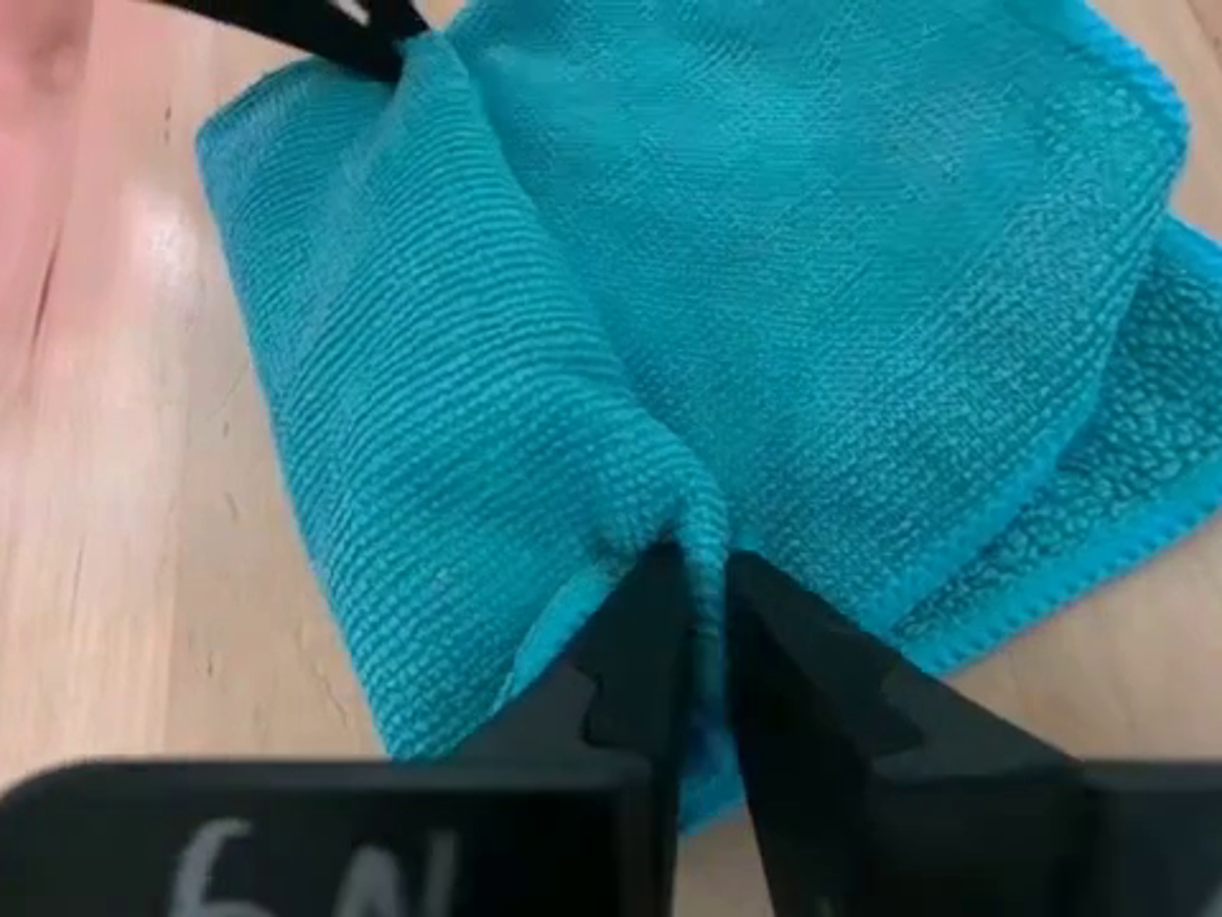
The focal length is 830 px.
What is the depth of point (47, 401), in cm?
18.9
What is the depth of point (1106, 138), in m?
0.109
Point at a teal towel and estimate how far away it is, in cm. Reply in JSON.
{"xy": [675, 533], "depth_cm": 10.5}
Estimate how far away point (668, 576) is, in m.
0.093
